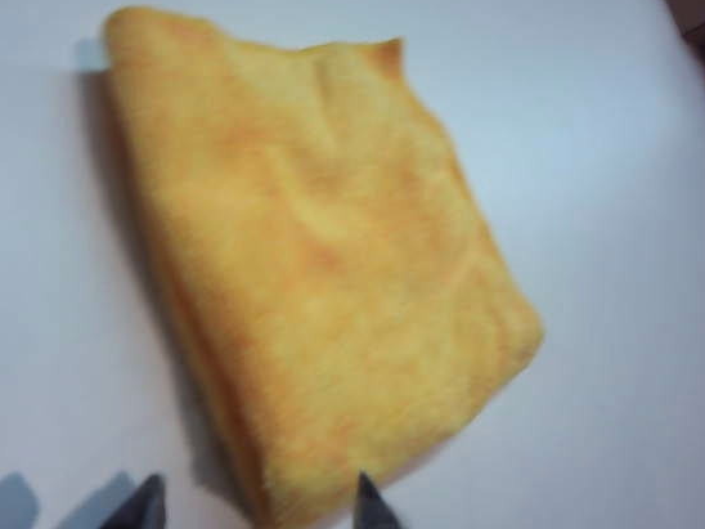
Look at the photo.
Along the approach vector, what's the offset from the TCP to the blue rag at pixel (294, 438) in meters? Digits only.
not found
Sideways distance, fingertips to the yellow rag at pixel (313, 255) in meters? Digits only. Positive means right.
0.007
